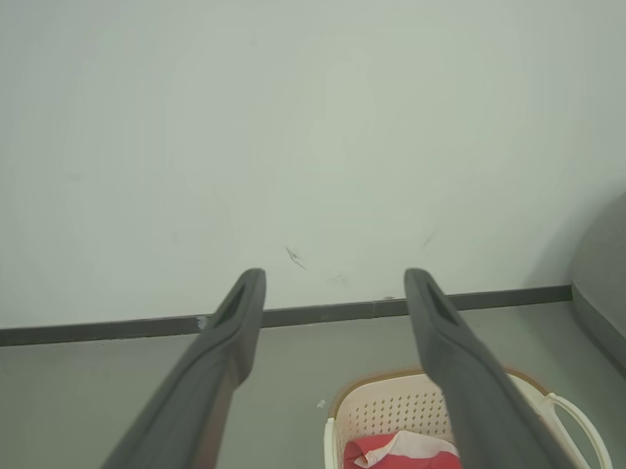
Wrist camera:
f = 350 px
Q1. Estimate how far from the lens the spot at pixel (242, 101) is. A rough figure will do.
A1. approximately 52 cm

Q2. Estimate how far from the lens the spot at pixel (594, 91) is. A rough figure will do.
A2. approximately 51 cm

Q3. Estimate how far from the lens the spot at pixel (576, 29) is. A rough figure will do.
A3. approximately 46 cm

Q4. Estimate how far from the lens the spot at pixel (318, 169) is. A rough figure will do.
A4. approximately 58 cm

Q5. Estimate how far from the lens the spot at pixel (592, 330) is. A rough figure will do.
A5. approximately 64 cm

Q6. Estimate how far from the lens the spot at pixel (41, 19) is. A rough figure will do.
A6. approximately 46 cm

Q7. the depth at the spot at pixel (464, 98)? A rough figure will do.
A7. approximately 52 cm

Q8. Estimate the true distance between the spot at pixel (464, 98) and the spot at pixel (594, 91). A rough figure will do.
A8. approximately 22 cm

